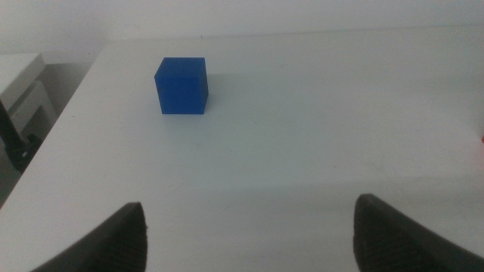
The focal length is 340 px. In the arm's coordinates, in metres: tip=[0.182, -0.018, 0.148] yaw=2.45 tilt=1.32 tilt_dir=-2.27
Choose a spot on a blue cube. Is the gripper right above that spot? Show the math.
Blue cube: pixel (181, 85)
Where the gripper would land: below the image
Error right in the image ~ -0.067 m
Error up in the image ~ 0.255 m
Image right, in the arm's axes = (cos(yaw), sin(yaw)) = (cos(2.45), sin(2.45)) = (-0.770, 0.638)
Image up, in the arm's axes = (-sin(yaw), cos(yaw)) = (-0.638, -0.770)
Move = error right * image right + error up * image up = -0.067 * (-0.770, 0.638) + 0.255 * (-0.638, -0.770) = (-0.111, -0.239) m
Goal = tip + move = (0.182, -0.018) + (-0.111, -0.239) = (0.071, -0.257) m
Distance to move = sqrt((-0.111)**2 + (-0.239)**2) = 0.264 m
Lined up (within 0.02 m)? 0.264 >= 0.02, so no
